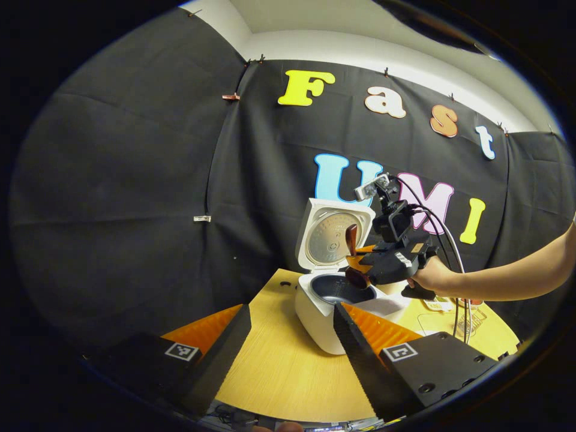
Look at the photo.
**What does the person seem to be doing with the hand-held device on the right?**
They seem to be using it to do something at a rice cooker with its lid up.

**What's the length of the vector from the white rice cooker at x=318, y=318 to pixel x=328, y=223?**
~11.8 inches

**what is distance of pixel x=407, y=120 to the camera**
~30.2 inches

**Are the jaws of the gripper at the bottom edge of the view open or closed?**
The jaws are open, with a wide gap between them.

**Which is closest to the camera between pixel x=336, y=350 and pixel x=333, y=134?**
Pixel x=336, y=350

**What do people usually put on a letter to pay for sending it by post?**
A postage stamp

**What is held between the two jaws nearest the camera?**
Nothing

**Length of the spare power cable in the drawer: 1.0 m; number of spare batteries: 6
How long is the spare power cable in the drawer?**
The spare power cable is 1.0 m long.

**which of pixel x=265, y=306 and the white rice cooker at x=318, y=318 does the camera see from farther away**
Pixel x=265, y=306

